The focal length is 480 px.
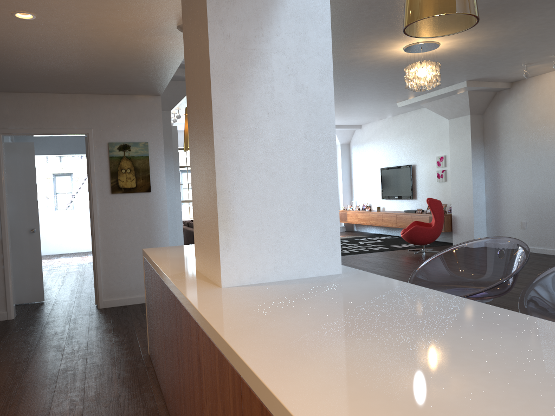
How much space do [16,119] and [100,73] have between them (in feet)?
4.44

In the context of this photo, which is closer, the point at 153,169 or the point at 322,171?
the point at 322,171

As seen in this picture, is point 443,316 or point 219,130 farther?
point 219,130

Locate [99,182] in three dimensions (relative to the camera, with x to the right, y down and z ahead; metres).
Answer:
(-2.08, -0.30, 5.62)

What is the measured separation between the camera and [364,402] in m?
0.93

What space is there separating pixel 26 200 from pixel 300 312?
5.51 metres

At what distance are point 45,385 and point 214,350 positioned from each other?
2.44m

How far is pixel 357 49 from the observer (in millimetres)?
5971

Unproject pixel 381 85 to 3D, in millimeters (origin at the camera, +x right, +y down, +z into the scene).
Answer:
(1770, -2093, 8195)

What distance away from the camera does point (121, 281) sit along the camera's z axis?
572cm

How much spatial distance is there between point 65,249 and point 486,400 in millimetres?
12183

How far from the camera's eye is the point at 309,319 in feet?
5.05

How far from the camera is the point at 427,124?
1075 cm

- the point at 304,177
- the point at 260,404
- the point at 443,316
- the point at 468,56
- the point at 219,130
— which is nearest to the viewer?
the point at 260,404

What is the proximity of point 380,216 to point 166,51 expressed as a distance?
8.73 meters

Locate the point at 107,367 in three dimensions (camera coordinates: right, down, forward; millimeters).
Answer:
(-1295, 1212, 3651)

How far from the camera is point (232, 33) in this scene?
2130 millimetres

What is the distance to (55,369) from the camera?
3658 mm

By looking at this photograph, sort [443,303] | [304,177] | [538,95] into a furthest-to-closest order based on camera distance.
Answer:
1. [538,95]
2. [304,177]
3. [443,303]

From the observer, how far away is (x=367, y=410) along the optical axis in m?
0.90

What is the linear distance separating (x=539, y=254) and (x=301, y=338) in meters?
8.02

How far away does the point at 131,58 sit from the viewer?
4.21 metres

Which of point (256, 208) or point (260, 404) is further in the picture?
point (256, 208)
